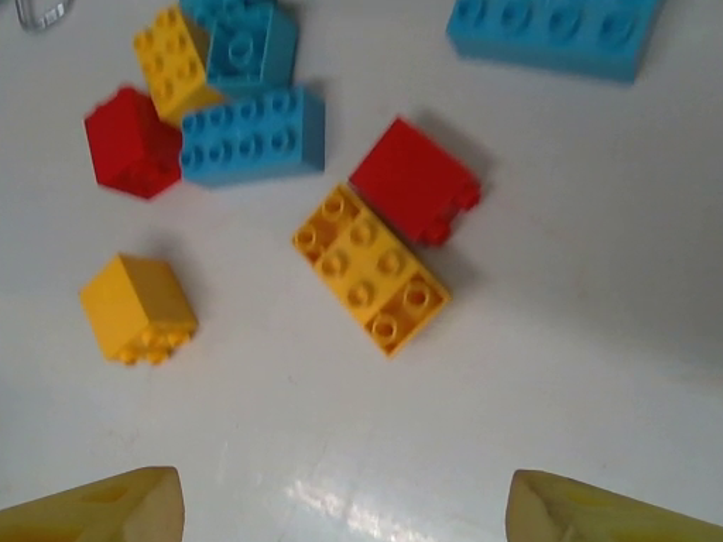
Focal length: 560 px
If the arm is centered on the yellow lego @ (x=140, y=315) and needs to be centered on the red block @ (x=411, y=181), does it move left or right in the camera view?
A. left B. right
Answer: B.
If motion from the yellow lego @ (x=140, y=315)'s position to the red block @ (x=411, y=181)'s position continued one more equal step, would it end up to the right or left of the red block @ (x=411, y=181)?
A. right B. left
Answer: A.
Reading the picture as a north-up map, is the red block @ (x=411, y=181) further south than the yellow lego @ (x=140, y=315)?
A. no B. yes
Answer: A.
